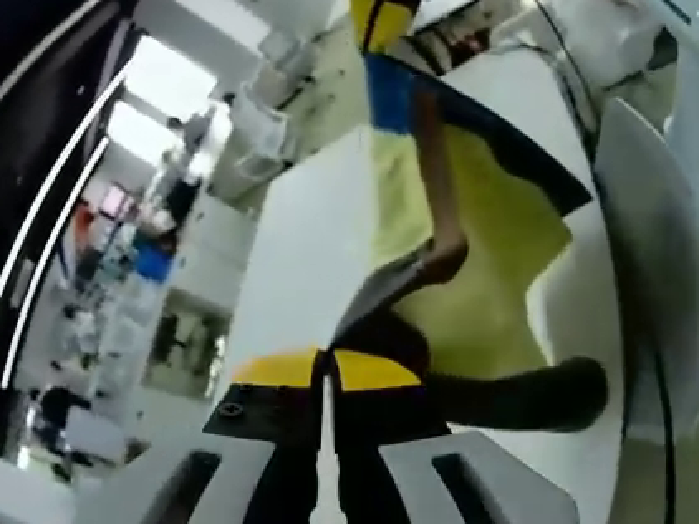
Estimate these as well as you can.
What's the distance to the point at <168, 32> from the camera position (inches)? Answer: About 130.0 inches.
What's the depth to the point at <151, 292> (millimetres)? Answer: About 2301 millimetres.
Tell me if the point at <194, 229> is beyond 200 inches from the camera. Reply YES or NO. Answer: NO.
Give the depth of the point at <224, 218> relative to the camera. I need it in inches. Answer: About 104.5 inches.
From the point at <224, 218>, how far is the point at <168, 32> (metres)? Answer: About 2.892 metres.
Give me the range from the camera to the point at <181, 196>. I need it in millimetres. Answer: About 2687 millimetres.
